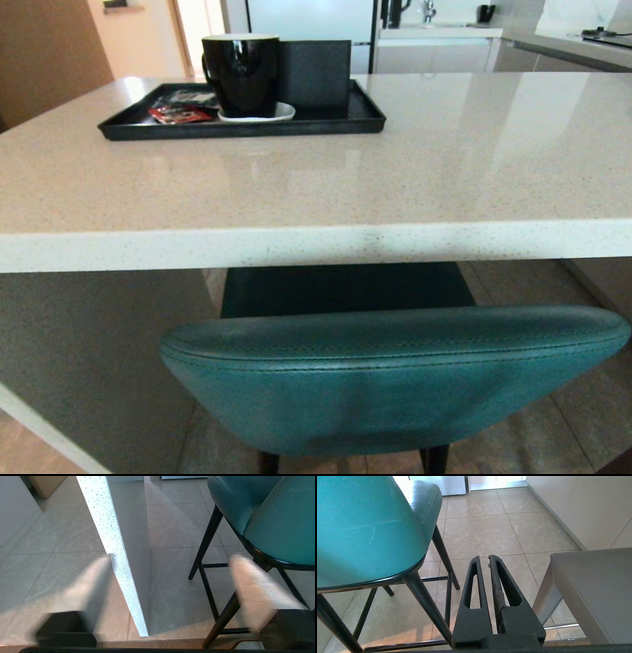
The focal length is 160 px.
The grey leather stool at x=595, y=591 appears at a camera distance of 23.8 cm.
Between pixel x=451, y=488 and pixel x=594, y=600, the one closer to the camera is pixel x=594, y=600.
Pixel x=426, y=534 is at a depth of 34.6 cm.
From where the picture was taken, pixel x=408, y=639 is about 75.6 cm away.
